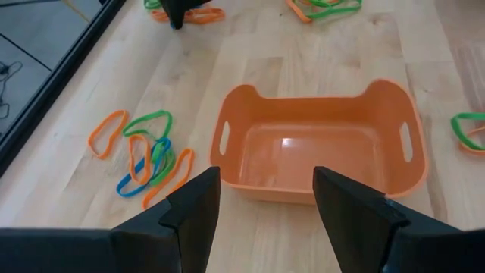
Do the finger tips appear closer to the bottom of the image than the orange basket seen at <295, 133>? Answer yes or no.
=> Yes
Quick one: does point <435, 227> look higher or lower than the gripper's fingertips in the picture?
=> Lower
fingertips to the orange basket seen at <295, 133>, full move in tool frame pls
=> Right by 42 millimeters, down by 27 millimeters and forward by 145 millimeters
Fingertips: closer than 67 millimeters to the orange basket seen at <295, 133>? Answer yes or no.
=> No
